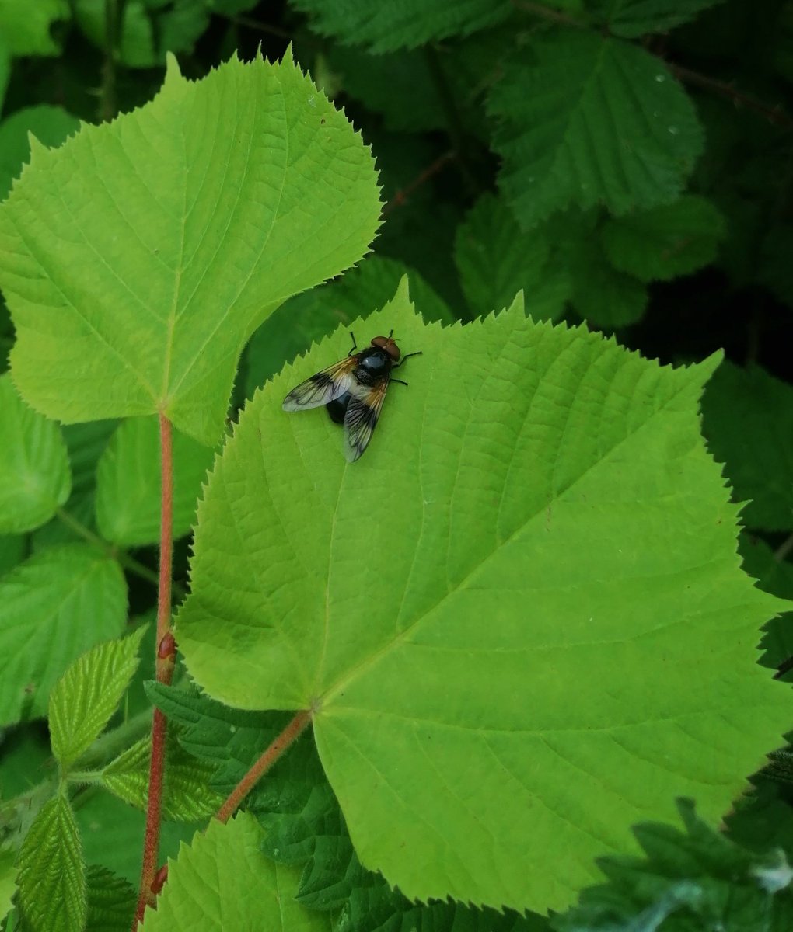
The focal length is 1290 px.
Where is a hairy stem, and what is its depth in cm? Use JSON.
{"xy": [162, 677], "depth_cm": 20.3}
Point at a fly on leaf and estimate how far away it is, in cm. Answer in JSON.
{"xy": [353, 391], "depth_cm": 20.2}
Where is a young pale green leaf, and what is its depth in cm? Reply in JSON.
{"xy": [490, 605], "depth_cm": 19.4}
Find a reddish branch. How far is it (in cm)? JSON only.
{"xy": [264, 764], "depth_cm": 19.9}
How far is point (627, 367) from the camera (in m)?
0.19
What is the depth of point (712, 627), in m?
0.18
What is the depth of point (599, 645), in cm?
18.8
